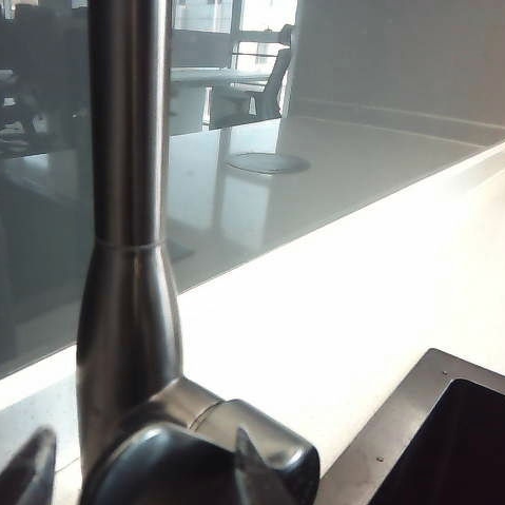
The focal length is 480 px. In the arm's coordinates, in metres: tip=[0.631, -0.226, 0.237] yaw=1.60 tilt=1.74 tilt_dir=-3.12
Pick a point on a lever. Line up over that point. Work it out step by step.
Lever: at (202, 454)
Spot straight below the gripper: (143, 446)
Offset right in the image ≈ 0.012 m
Offset up in the image ≈ 0.006 m
Image right, in the arm's axes = (cos(yaw), sin(yaw)) = (cos(1.60), sin(1.60)) = (-0.029, 1.000)
Image up, in the arm's axes = (-sin(yaw), cos(yaw)) = (-1.000, -0.029)
Move = offset right × image right + offset up × image up = 0.012 × (-0.029, 1.000) + 0.006 × (-1.000, -0.029) = (-0.006, 0.012) m
New position = tip + move = (0.631, -0.226) + (-0.006, 0.012) = (0.625, -0.214) m
Length of the move = √((-0.006)² + 0.012²) = 0.013 m
Lined up before the move (within 0.02 m)? 0.013 < 0.02, so yes
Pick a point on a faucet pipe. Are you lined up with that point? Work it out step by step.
Faucet pipe: at (127, 211)
Spot straight below the gripper: (143, 446)
Offset right in the image ≈ -0.011 m
Offset up in the image ≈ 0.074 m
Image right, in the arm's axes = (cos(yaw), sin(yaw)) = (cos(1.60), sin(1.60)) = (-0.029, 1.000)
Image up, in the arm's axes = (-sin(yaw), cos(yaw)) = (-1.000, -0.029)
Move = offset right × image right + offset up × image up = -0.011 × (-0.029, 1.000) + 0.074 × (-1.000, -0.029) = (-0.074, -0.013) m
New position = tip + move = (0.631, -0.226) + (-0.074, -0.013) = (0.557, -0.239) m
Length of the move = √((-0.074)² + (-0.013)²) = 0.075 m
Lined up (within 0.02 m)? 0.075 ≥ 0.02, so no
